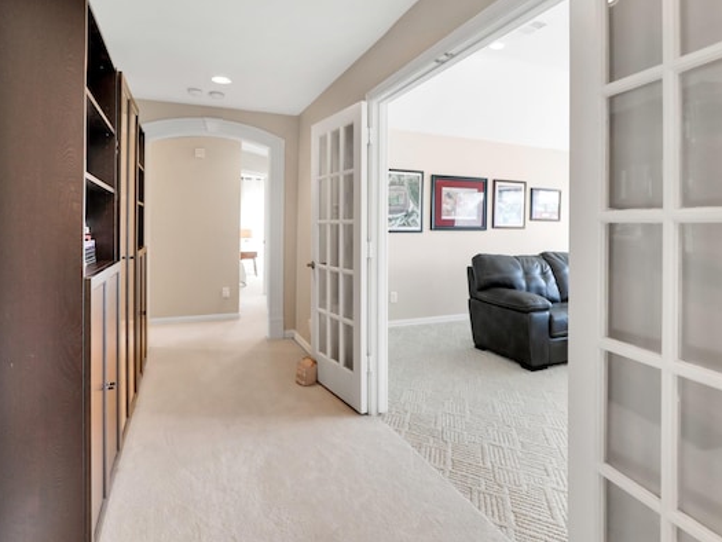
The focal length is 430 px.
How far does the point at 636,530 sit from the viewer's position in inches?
41.4

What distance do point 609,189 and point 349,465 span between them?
1789 millimetres

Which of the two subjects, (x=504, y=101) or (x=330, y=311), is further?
(x=504, y=101)

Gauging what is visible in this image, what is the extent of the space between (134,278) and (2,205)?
5.45 feet

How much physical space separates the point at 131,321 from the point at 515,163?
5140mm

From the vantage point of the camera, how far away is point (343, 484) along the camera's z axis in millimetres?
2048

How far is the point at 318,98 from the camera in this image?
4.00m

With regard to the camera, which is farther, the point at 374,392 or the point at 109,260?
the point at 374,392

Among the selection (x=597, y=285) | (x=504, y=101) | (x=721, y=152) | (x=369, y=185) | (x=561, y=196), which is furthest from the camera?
(x=561, y=196)

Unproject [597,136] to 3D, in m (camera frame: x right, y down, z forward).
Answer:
(0.62, -0.35, 1.09)

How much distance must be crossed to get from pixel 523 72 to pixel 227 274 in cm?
440

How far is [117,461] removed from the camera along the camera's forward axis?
225 centimetres

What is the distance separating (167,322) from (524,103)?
5217mm

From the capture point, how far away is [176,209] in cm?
549

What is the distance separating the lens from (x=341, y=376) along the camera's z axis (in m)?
3.06

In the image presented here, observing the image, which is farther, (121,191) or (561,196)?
(561,196)

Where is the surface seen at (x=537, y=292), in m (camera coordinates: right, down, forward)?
(1.80, 0.22, 4.32)

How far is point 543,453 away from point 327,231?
2034mm

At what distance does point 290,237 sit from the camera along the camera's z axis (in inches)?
187

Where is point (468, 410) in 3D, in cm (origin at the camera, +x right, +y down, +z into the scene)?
(74, 95, 292)

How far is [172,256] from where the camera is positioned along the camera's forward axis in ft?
18.0

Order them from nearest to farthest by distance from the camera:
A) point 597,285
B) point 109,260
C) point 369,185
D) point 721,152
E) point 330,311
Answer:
1. point 721,152
2. point 597,285
3. point 109,260
4. point 369,185
5. point 330,311

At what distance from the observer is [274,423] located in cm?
271
